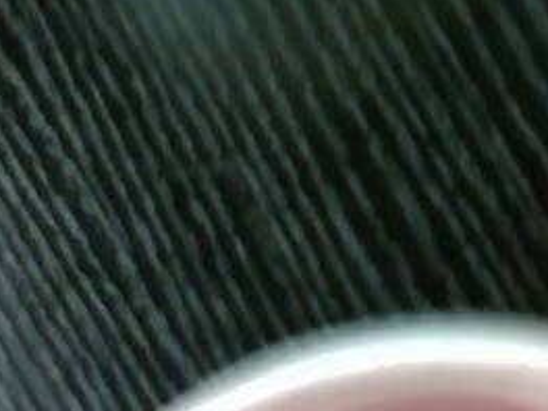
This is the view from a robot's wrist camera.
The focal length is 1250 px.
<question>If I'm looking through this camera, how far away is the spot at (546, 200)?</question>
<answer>The depth is 20.6 cm.</answer>
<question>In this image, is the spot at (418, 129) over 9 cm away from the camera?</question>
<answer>Yes</answer>
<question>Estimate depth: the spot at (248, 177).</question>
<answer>Close to 21.6 cm.</answer>
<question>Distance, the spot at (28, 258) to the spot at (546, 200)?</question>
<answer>9.0 cm</answer>
